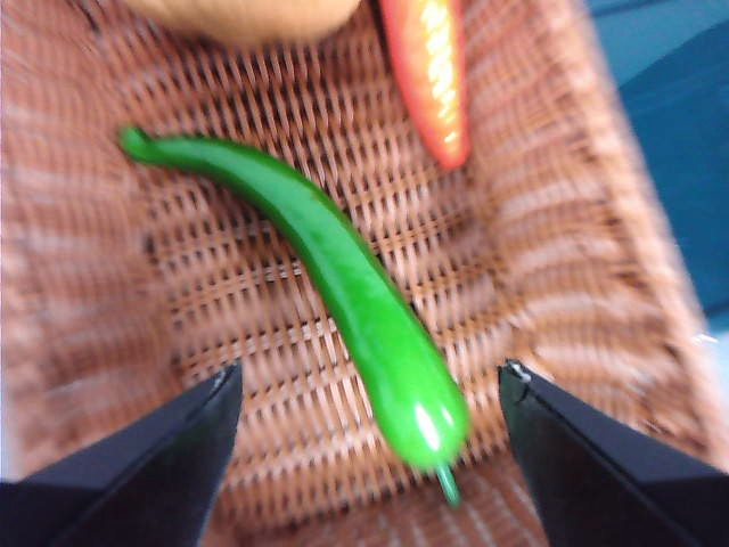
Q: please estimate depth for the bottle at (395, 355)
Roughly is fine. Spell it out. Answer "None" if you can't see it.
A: None
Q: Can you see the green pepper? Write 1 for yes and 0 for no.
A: 1
